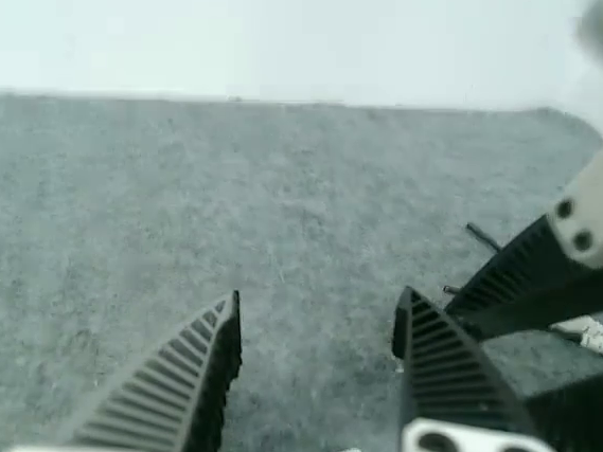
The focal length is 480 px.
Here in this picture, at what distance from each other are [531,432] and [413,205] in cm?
34.1

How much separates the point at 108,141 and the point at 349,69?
0.266m

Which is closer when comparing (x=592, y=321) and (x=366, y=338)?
(x=366, y=338)

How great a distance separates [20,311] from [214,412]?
0.189 m

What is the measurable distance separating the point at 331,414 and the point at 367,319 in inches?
2.78

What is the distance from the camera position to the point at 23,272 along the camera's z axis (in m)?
0.257

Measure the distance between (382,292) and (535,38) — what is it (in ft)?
1.477

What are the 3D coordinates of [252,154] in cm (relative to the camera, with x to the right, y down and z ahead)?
(-4.2, -6.2, 41.2)

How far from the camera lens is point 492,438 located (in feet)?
0.244

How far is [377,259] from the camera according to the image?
34.1cm

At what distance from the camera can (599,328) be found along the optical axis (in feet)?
1.055

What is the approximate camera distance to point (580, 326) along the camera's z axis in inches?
12.60

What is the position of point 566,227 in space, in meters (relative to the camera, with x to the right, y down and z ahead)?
(0.081, 0.000, 0.148)

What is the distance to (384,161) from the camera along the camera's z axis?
459 millimetres

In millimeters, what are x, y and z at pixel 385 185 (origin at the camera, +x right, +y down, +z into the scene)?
(74, -36, 424)

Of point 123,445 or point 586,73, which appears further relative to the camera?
point 586,73

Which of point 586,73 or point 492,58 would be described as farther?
point 586,73

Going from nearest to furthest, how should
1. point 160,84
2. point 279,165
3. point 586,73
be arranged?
point 279,165 < point 160,84 < point 586,73

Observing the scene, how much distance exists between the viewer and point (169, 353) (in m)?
0.098

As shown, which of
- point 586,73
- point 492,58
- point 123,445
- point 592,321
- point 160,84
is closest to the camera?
point 123,445

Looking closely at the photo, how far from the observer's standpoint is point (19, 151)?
33.6 cm

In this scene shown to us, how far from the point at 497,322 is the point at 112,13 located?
0.382 meters

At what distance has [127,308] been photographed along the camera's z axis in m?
0.256
